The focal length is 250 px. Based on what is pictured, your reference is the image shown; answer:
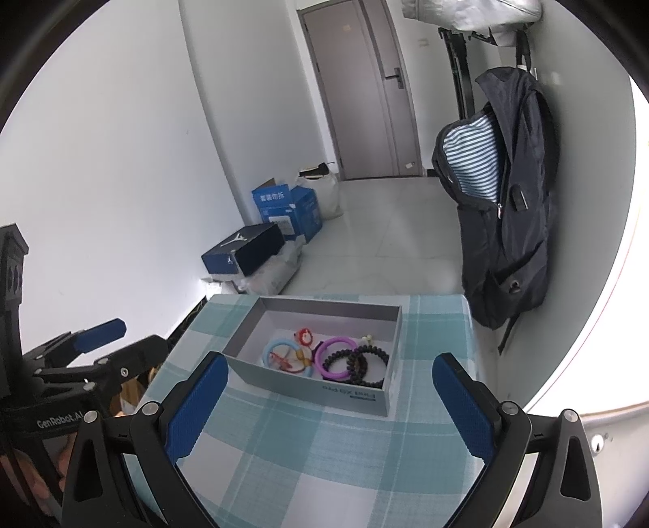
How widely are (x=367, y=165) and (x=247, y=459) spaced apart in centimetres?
252.4

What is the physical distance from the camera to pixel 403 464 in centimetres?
17.5

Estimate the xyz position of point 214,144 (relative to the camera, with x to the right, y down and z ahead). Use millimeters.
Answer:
(-624, -728, 1081)

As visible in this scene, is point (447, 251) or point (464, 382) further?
point (447, 251)

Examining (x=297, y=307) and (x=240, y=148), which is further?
(x=240, y=148)

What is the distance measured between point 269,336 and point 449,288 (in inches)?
32.40

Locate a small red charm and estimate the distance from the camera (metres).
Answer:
(302, 336), 0.308 metres

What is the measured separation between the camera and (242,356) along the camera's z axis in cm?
28.2

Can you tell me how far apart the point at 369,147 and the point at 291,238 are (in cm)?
138.1

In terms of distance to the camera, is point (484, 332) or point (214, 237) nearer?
point (484, 332)

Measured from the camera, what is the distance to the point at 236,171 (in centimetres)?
129.1

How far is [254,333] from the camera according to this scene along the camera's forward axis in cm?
30.5

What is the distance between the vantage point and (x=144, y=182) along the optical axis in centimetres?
78.4

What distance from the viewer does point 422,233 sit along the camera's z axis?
130.2cm

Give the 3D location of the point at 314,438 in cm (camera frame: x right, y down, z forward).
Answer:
(-1.7, 15.7, 21.7)

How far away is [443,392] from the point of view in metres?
0.091

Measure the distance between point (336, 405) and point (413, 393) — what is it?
8.1cm

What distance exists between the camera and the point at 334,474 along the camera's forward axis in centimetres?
18.1
